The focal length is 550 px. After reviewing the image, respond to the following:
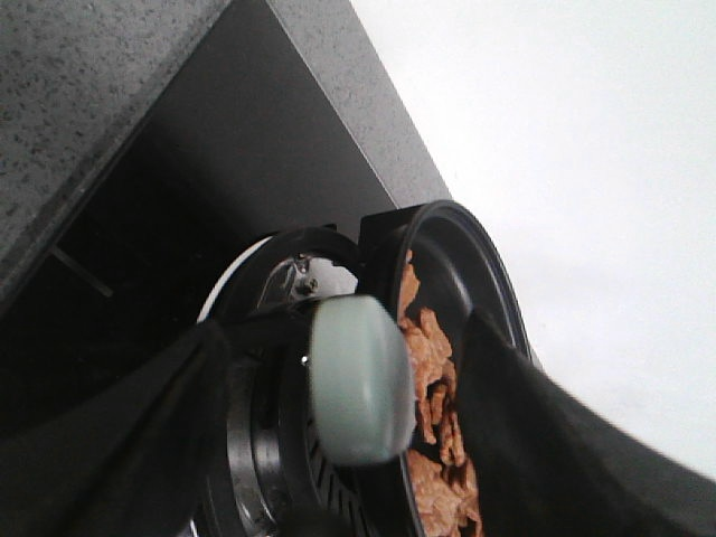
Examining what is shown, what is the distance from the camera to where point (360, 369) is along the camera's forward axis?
9.3cm

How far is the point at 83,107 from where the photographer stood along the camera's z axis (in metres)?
0.195

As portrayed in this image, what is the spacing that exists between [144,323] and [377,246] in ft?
0.293

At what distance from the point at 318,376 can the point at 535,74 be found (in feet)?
1.200

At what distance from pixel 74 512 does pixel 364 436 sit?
0.045m

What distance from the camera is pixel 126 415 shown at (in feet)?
0.257

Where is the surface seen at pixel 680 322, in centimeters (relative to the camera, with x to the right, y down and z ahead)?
(33.6, 8.2, 57.7)

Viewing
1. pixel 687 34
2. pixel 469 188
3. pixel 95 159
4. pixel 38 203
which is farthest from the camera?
pixel 469 188

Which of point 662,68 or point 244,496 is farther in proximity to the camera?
point 662,68

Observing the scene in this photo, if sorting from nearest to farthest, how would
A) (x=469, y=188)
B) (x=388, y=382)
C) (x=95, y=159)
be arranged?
(x=388, y=382)
(x=95, y=159)
(x=469, y=188)

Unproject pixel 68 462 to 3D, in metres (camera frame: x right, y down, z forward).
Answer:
(-0.035, 0.027, 0.068)

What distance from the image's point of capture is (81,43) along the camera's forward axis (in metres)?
0.198

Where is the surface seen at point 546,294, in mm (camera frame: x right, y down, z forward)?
(203, 55, 596)

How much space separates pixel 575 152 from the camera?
444 mm

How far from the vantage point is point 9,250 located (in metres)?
0.166

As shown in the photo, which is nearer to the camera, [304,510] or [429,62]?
[304,510]

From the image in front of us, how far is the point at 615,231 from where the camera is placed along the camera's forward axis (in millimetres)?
500

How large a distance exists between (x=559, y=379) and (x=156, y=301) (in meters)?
0.642

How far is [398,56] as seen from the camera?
16.42 inches

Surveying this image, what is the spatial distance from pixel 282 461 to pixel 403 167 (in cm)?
26.6

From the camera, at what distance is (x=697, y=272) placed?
516 millimetres

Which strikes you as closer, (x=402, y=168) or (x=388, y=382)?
(x=388, y=382)

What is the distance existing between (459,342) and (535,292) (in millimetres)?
337
